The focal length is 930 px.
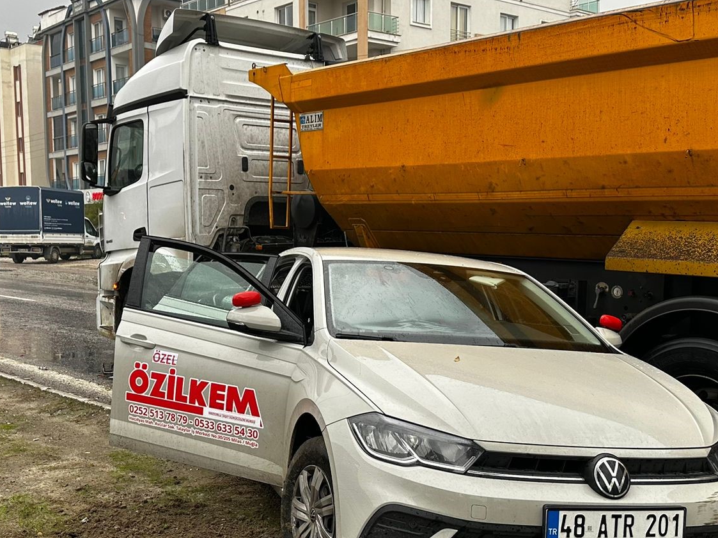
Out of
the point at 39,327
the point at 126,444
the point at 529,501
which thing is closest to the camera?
the point at 529,501

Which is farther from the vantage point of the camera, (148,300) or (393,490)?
(148,300)

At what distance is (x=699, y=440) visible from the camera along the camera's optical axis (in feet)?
11.5

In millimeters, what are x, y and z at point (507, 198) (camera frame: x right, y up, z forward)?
(1007, 478, 6410)

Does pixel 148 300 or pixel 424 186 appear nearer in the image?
pixel 148 300

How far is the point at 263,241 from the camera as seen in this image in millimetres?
9195

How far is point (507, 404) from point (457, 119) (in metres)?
3.43

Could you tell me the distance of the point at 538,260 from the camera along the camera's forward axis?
681cm

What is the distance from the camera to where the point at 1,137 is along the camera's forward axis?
7181 cm

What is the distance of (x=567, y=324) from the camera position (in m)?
4.79

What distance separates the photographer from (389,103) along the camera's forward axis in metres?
7.11

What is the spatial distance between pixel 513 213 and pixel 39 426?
3.80 m

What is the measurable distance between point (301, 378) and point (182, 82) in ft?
18.8

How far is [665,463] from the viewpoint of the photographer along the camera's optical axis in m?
3.35

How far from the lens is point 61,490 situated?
17.2ft

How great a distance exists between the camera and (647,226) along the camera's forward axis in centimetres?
574

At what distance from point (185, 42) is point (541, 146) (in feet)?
15.5

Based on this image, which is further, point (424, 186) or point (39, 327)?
point (39, 327)

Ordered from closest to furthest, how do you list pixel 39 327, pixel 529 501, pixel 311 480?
pixel 529 501 < pixel 311 480 < pixel 39 327

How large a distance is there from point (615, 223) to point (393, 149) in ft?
6.18

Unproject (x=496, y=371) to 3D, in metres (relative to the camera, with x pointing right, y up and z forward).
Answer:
(0.56, -0.42, 3.85)

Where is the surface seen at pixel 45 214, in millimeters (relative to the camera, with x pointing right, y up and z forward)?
(-12472, 2171, 36902)

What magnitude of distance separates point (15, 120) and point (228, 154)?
6779 centimetres
